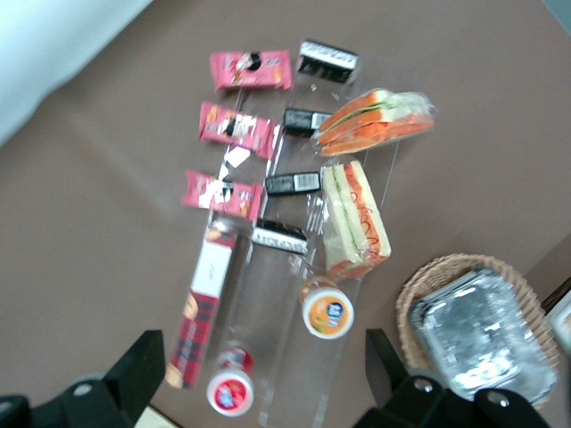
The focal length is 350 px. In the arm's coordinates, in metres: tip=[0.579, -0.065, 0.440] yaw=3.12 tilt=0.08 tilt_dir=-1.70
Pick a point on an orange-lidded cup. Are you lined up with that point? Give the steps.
Orange-lidded cup: pixel (327, 307)
Spot straight below the gripper: (281, 244)
Offset right in the image ≈ 0.050 m
Offset up in the image ≈ -0.059 m
Image right, in the arm's axes = (cos(yaw), sin(yaw)) = (cos(3.12), sin(3.12)) = (-1.000, 0.022)
Image up, in the arm's axes = (-sin(yaw), cos(yaw)) = (-0.022, -1.000)
Move = offset right * image right + offset up * image up = 0.050 * (-1.000, 0.022) + (-0.059) * (-0.022, -1.000) = (-0.049, 0.060) m
New position = tip + move = (0.579, -0.065) + (-0.049, 0.060) = (0.530, -0.005) m
Distance to move = sqrt((-0.049)^2 + 0.060^2) = 0.077 m
Lined up (within 0.02 m)? 0.077 >= 0.02, so no
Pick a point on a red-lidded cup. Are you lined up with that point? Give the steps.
Red-lidded cup: pixel (229, 392)
Spot straight below the gripper: (281, 244)
Offset right in the image ≈ -0.071 m
Offset up in the image ≈ -0.188 m
Image right, in the arm's axes = (cos(yaw), sin(yaw)) = (cos(3.12), sin(3.12)) = (-1.000, 0.022)
Image up, in the arm's axes = (-sin(yaw), cos(yaw)) = (-0.022, -1.000)
Move = offset right * image right + offset up * image up = -0.071 * (-1.000, 0.022) + (-0.188) * (-0.022, -1.000) = (0.075, 0.186) m
New position = tip + move = (0.579, -0.065) + (0.075, 0.186) = (0.654, 0.121) m
Distance to move = sqrt(0.075^2 + 0.186^2) = 0.201 m
Lined up (within 0.02 m)? 0.201 >= 0.02, so no
